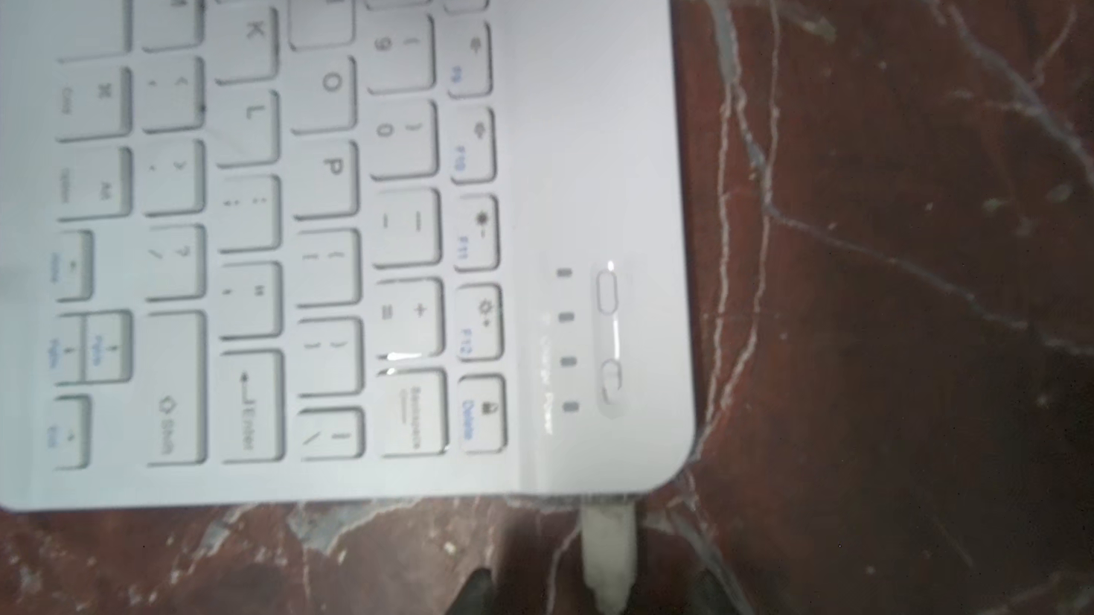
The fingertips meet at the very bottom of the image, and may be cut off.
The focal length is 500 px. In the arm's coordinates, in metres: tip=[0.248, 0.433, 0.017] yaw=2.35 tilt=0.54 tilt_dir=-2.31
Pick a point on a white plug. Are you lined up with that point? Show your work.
White plug: at (609, 540)
Where the gripper would land: (590, 587)
Error right in the picture: about 0.004 m
Error up in the picture: about 0.009 m
Picture right, in the arm's axes = (cos(yaw), sin(yaw)) = (cos(2.35), sin(2.35)) = (-0.703, 0.711)
Picture up, in the arm's axes = (-sin(yaw), cos(yaw)) = (-0.711, -0.703)
Move = error right * picture right + error up * picture up = 0.004 * (-0.703, 0.711) + 0.009 * (-0.711, -0.703) = (-0.009, -0.003) m
Goal = tip + move = (0.248, 0.433) + (-0.009, -0.003) = (0.239, 0.430) m
Length of the move = sqrt((-0.009)^2 + (-0.003)^2) = 0.009 m
Lined up (within 0.02 m)? 0.009 < 0.02, so yes
